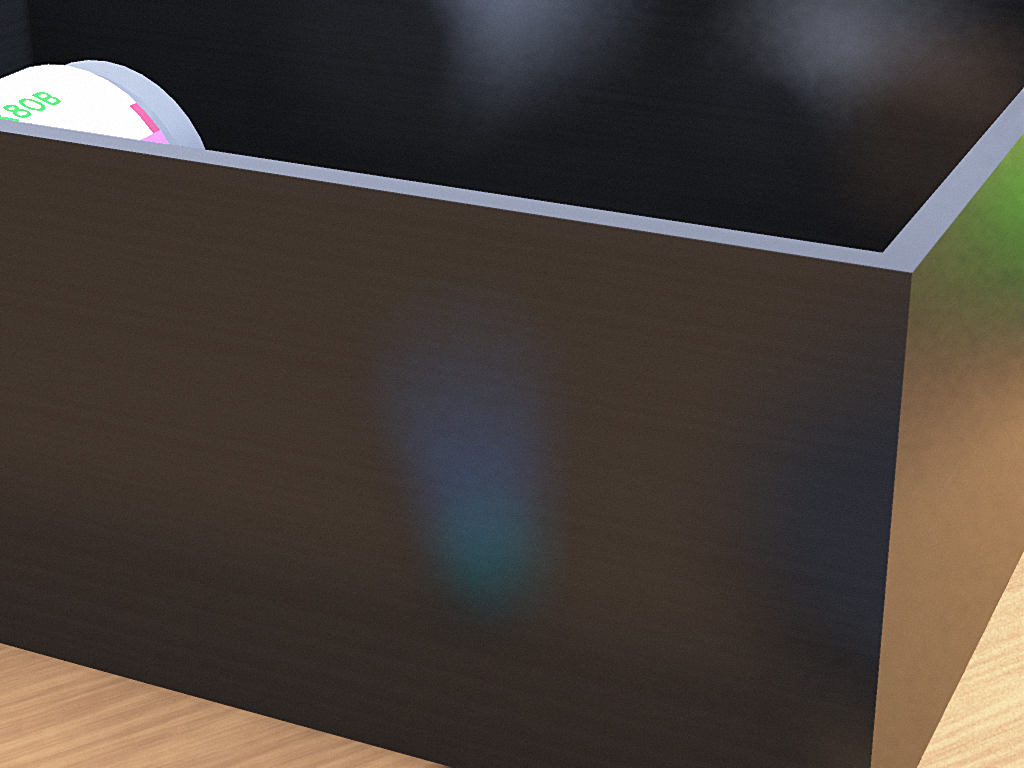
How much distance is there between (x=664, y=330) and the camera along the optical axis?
0.351 metres

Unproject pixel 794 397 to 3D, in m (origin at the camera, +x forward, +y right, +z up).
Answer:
(0.346, 0.048, -0.002)

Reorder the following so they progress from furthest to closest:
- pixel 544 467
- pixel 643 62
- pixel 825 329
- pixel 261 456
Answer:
pixel 643 62, pixel 261 456, pixel 544 467, pixel 825 329

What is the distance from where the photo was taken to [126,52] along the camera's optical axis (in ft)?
2.272

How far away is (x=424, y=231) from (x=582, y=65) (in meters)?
0.268

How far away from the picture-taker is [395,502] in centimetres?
39.1

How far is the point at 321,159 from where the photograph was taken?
675mm

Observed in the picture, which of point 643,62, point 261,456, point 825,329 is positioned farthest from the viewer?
point 643,62

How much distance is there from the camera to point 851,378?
34.0cm

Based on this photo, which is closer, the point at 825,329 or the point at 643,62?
the point at 825,329

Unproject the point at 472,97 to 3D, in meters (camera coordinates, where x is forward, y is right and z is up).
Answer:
(0.642, -0.012, 0.090)

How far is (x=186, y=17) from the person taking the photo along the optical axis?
0.677 m

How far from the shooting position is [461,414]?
376mm

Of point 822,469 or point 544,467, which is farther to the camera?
point 544,467

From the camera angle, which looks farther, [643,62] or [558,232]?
[643,62]

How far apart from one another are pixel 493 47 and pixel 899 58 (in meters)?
0.128

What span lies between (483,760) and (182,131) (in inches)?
9.83

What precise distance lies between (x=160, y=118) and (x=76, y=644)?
192 mm

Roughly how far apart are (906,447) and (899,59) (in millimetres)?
256

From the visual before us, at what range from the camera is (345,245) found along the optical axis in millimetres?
373

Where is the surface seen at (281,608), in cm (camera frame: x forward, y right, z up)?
(41.4, -4.7, -4.5)

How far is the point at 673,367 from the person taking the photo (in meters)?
0.353

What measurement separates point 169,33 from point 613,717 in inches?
14.55
